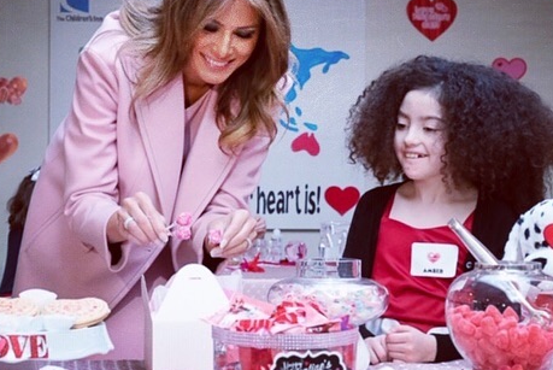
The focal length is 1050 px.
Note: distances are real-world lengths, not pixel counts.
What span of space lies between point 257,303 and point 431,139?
3.31ft

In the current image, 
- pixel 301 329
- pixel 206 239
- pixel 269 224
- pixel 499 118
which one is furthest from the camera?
pixel 269 224

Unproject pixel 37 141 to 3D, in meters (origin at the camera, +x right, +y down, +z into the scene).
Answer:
(-1.09, -0.20, 4.78)

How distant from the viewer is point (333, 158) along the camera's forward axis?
493cm

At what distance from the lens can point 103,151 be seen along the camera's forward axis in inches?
69.8

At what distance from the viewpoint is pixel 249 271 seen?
3613 mm

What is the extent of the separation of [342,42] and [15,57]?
151 centimetres

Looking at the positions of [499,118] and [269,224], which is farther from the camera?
[269,224]

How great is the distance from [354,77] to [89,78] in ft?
10.7

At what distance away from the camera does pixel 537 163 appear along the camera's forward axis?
2.36m

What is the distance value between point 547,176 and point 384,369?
1.01 m

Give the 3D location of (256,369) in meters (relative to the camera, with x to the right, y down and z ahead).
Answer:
(-0.02, 0.20, 1.17)

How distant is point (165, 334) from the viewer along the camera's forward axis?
1.50m

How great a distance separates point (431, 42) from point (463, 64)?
8.46 ft

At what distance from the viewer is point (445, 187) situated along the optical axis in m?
2.36

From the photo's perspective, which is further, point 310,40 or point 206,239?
point 310,40

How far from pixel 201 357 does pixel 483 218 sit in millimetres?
939

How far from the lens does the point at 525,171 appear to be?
2361 mm

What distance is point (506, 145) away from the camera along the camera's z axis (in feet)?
7.66

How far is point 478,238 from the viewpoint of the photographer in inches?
87.5

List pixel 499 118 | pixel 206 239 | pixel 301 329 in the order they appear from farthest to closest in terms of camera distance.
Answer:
pixel 499 118
pixel 206 239
pixel 301 329

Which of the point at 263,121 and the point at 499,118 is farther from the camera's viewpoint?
the point at 499,118

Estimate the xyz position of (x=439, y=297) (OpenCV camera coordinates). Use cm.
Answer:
(34, 23, 222)
